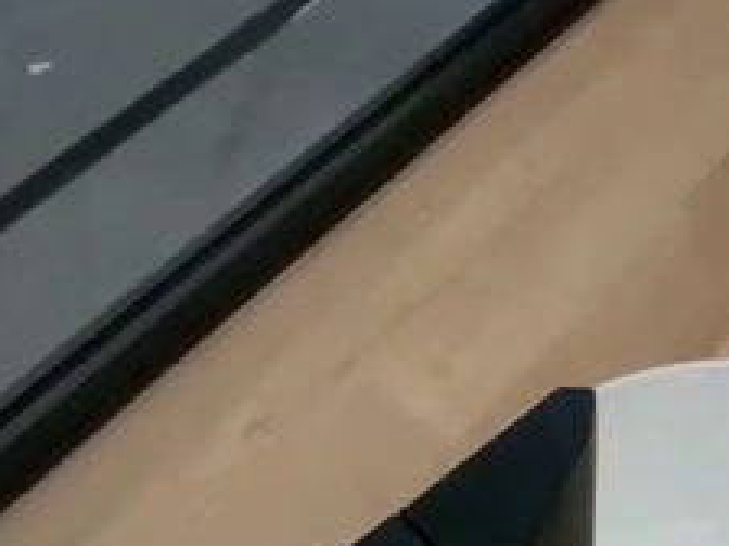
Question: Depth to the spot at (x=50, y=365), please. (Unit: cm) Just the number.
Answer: 36.9

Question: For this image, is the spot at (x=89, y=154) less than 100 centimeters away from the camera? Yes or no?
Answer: No.

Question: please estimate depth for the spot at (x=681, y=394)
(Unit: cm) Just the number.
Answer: 25.8

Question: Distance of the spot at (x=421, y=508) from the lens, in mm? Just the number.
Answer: 78

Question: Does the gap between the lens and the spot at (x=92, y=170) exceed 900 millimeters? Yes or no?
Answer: Yes.

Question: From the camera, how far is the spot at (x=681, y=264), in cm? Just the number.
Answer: 34.6

